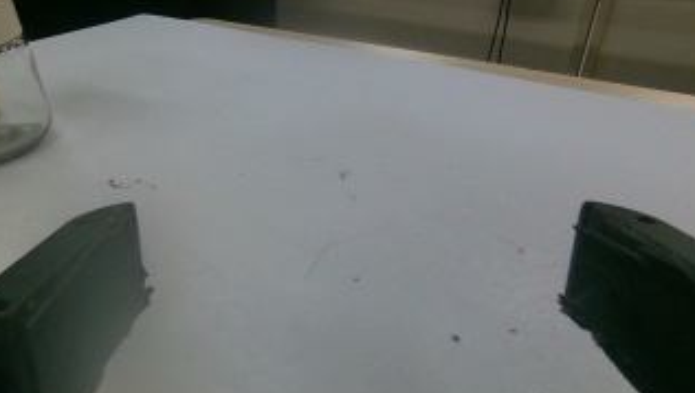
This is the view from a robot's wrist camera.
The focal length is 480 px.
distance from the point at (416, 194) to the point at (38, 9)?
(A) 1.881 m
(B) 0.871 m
(B)
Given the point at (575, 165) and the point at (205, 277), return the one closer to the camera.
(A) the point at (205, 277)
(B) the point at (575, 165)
(A)
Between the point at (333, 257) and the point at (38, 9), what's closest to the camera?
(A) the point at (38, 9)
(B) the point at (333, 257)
(B)
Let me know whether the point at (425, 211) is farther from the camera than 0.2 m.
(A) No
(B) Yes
(B)
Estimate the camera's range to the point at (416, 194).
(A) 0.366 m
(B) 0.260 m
(B)
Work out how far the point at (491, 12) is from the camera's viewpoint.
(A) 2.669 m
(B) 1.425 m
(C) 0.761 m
(B)
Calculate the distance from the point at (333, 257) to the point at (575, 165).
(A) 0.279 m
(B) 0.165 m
(B)
